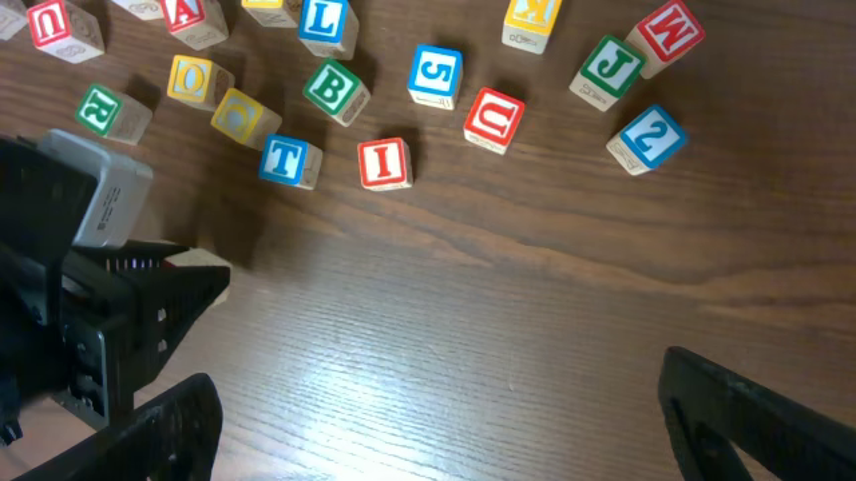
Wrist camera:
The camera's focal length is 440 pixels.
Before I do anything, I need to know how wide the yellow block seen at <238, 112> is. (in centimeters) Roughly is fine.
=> about 3 cm
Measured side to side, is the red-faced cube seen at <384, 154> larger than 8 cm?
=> no
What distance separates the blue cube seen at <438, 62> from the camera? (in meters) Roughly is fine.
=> about 0.28 m
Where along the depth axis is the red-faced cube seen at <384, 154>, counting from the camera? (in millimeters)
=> about 281 mm
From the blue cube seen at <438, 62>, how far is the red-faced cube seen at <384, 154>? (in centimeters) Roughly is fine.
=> about 7 cm
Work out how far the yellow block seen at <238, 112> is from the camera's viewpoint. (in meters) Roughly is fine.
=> about 0.29 m
